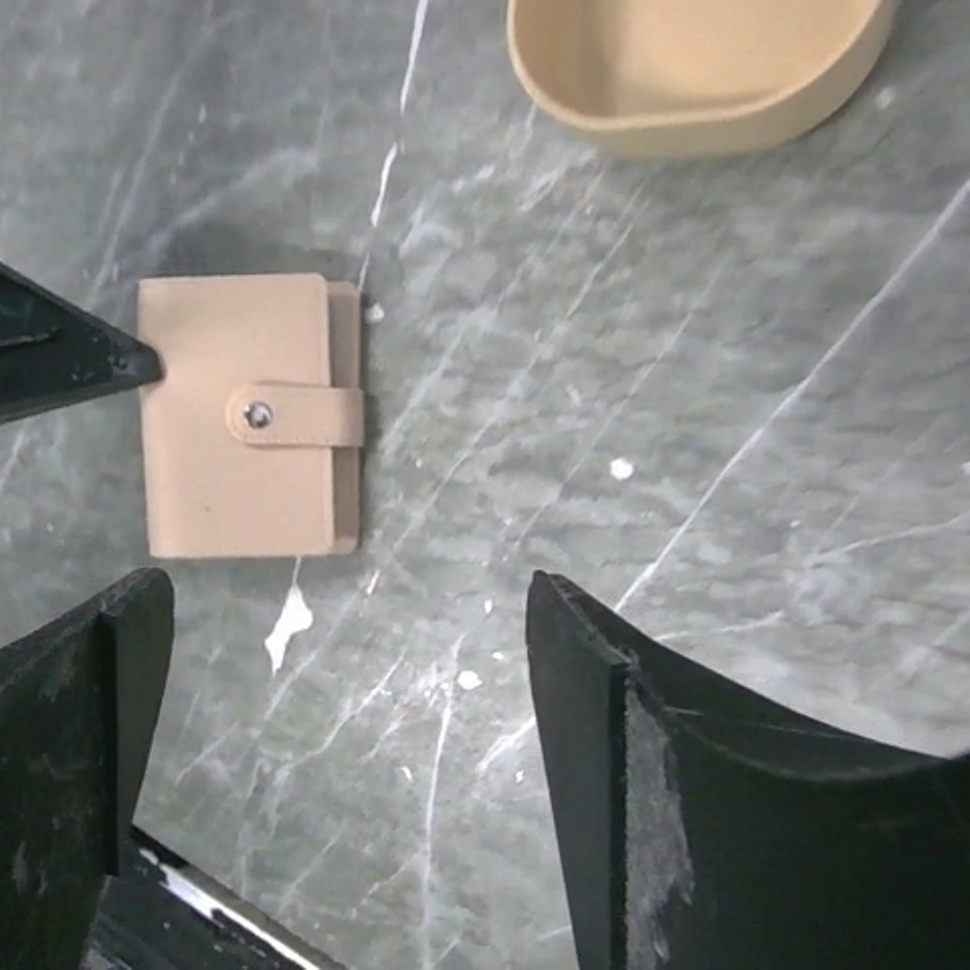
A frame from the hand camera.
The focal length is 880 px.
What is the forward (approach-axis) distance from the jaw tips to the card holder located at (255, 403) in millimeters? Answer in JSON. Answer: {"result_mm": 149}
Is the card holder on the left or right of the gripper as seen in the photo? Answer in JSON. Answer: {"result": "left"}
